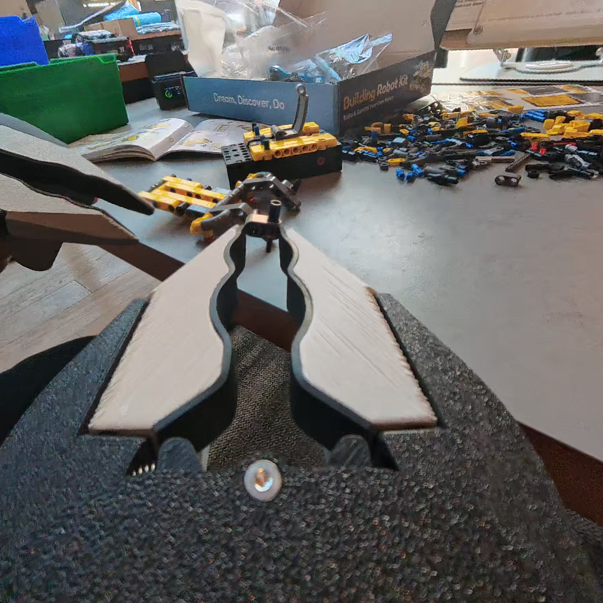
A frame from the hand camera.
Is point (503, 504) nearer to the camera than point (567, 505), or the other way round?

point (503, 504)

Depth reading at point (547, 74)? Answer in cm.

53.7

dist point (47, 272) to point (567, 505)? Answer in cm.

175.1

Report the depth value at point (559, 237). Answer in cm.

21.0

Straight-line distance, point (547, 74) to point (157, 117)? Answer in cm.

64.2

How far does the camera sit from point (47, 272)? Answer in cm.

137.3

